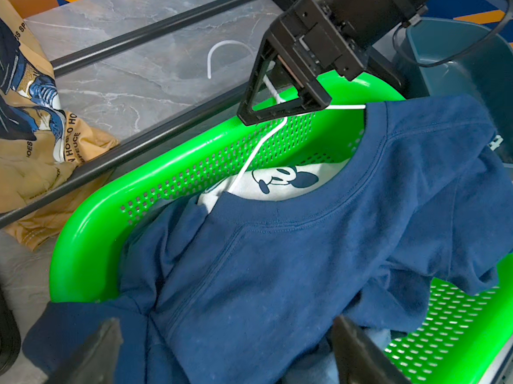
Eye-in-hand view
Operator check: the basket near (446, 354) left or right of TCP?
Confirmed: right.
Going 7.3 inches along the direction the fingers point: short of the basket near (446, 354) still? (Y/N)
N
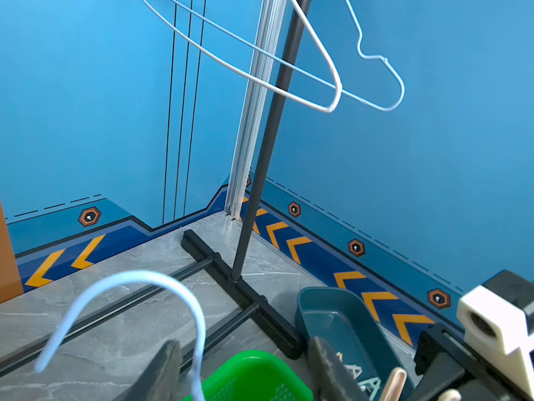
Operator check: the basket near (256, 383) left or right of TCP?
Confirmed: right.
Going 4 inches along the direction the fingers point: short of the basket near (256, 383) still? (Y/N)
Y
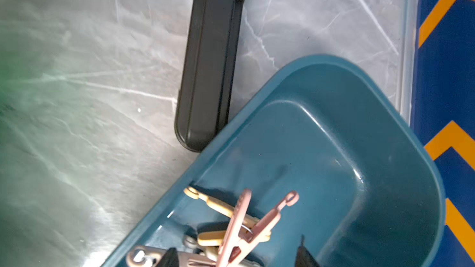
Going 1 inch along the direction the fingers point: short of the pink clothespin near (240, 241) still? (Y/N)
Y
